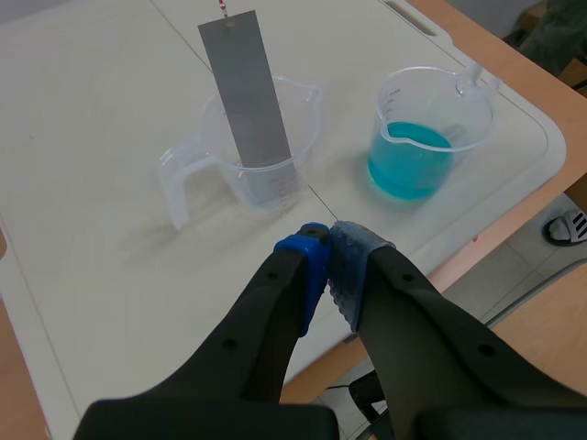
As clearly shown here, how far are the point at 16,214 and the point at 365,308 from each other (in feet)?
1.182

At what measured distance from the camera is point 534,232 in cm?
136.3

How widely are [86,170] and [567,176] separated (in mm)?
737

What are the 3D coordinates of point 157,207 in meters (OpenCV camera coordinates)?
(-0.131, -0.018, 0.337)

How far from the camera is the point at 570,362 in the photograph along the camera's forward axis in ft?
1.586

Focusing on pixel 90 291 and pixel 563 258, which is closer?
pixel 90 291

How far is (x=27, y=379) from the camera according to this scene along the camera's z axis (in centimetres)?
27.8

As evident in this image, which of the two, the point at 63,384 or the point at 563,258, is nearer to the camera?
the point at 63,384

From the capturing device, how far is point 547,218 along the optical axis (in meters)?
1.382

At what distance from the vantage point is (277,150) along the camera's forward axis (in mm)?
299

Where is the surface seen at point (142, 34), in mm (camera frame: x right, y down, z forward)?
(-193, -242, 446)

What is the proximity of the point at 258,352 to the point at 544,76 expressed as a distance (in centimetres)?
90.9

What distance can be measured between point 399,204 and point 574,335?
14.76 inches

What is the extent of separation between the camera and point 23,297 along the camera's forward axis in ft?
0.966

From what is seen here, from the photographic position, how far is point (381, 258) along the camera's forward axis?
10.0cm

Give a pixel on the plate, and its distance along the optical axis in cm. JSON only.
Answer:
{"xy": [247, 101], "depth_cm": 26.8}

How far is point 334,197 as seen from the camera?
344mm

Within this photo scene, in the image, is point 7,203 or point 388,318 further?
point 7,203
